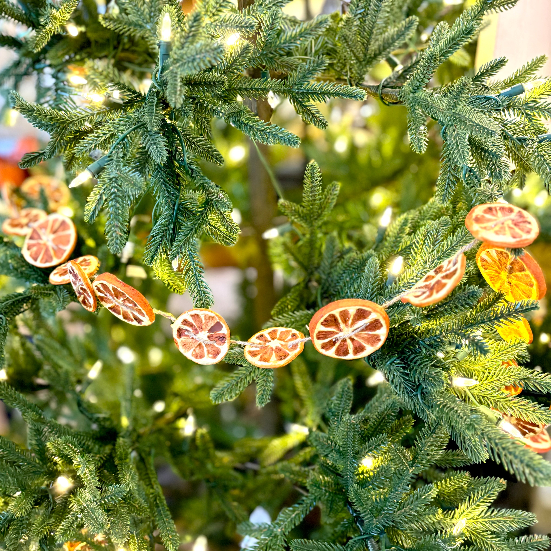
Width of the dried orange slice at <345, 324> please.
A: 3.1 cm
B: 6.4 cm
C: 27.5 cm
D: 13.3 cm
B
For this image, determine the depth of the dried orange slice at <345, 324>.
A: 48.0 cm
B: 104.3 cm
A
